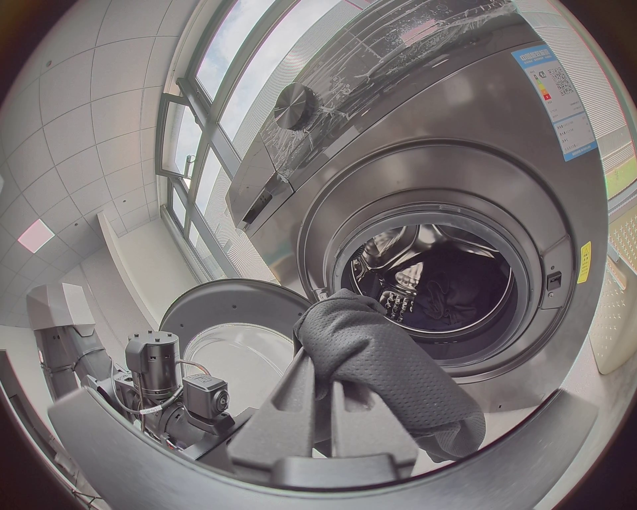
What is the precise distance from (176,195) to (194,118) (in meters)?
2.120

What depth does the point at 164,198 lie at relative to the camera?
3.066 metres

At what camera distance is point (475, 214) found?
0.458 ft

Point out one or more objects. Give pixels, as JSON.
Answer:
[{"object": "cloth", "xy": [392, 372]}]

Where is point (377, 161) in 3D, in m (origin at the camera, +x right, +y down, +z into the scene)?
(0.064, -0.102, 0.170)

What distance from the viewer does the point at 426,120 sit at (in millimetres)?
119

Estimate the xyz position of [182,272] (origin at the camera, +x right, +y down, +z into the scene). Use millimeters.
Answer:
(-2919, 379, 3083)

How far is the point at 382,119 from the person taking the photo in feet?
0.455

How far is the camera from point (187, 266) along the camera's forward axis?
3.190 m

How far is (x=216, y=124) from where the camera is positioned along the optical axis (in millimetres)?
1242

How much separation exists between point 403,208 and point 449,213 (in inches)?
2.06

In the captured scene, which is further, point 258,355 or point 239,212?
point 239,212

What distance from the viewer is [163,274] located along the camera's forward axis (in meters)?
2.742

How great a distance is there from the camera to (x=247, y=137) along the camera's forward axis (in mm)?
1188

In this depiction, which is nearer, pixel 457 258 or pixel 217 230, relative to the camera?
pixel 457 258

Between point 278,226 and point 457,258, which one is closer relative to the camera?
point 278,226

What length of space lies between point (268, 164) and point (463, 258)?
1.613 feet

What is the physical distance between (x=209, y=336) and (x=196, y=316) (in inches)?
1.88
